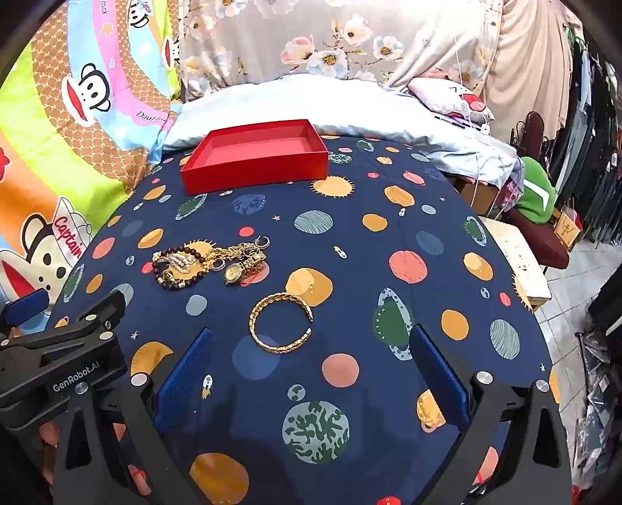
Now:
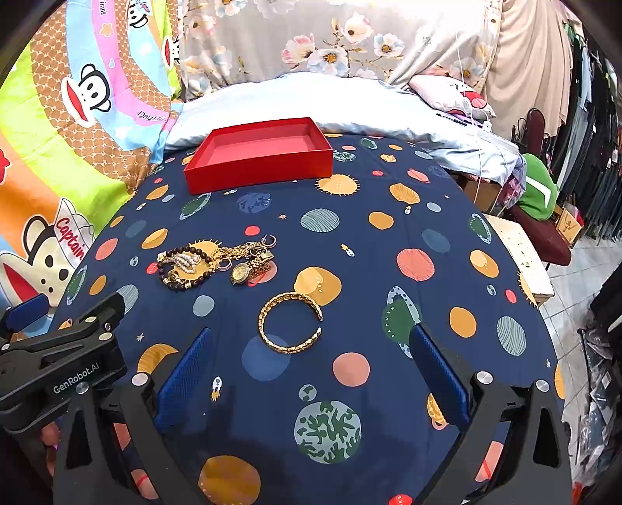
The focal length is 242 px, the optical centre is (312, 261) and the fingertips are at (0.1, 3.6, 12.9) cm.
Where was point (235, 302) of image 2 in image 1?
[227, 301]
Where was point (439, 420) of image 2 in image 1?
[428, 423]
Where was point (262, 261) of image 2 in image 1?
[254, 261]
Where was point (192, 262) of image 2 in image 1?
[186, 262]
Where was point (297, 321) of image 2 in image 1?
[288, 321]
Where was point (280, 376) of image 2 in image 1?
[269, 376]
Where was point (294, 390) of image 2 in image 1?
[283, 390]
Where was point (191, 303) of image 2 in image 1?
[184, 303]
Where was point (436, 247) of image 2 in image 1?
[430, 249]
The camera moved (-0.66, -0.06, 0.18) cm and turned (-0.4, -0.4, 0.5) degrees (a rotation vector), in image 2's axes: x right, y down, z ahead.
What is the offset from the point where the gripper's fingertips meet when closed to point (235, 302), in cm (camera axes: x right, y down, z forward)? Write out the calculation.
Same point in image 1: (227, 301)
Lens distortion: small
Without the rotation = (227, 301) rotated by (0.4, 0.4, -0.5) degrees = (229, 300)
Shift in x = 229 - 235 = -6 px, too small to triangulate
Depth by eye ~ 22.6 cm
Right of the camera ~ -7.6 cm
Down from the camera ~ 4.0 cm
From the fingertips = (right, down, depth) - fingertips = (-7.6, 4.0, 22.6) - (0.1, 3.6, 12.9) = (-7.7, 0.4, 9.7) cm
Between the fingers? no
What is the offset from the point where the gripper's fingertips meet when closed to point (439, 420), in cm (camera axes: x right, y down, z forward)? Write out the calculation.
Same point in image 1: (428, 423)
Lens distortion: too large to triangulate
Depth by eye ~ 14.5 cm
Right of the camera ~ 10.4 cm
Down from the camera ~ 13.1 cm
From the fingertips = (right, down, depth) - fingertips = (10.4, 13.1, 14.5) - (0.1, 3.6, 12.9) = (10.3, 9.5, 1.6) cm
Between the fingers? no
